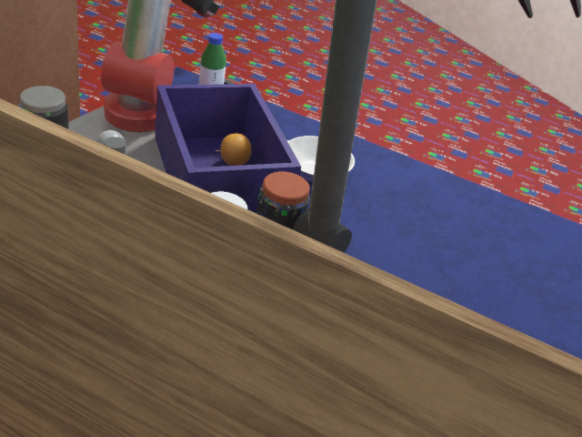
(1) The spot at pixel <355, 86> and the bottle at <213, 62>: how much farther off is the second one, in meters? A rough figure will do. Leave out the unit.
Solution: 0.61
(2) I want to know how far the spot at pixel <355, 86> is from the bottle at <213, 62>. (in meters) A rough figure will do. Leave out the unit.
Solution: 0.68
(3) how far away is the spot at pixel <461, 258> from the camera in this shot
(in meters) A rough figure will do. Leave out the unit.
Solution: 1.30
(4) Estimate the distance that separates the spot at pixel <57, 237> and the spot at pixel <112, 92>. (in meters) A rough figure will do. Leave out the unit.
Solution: 0.62
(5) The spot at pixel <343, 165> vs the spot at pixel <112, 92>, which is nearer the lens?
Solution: spot at pixel <343, 165>
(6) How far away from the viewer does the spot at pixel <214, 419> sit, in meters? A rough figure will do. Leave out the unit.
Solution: 0.94
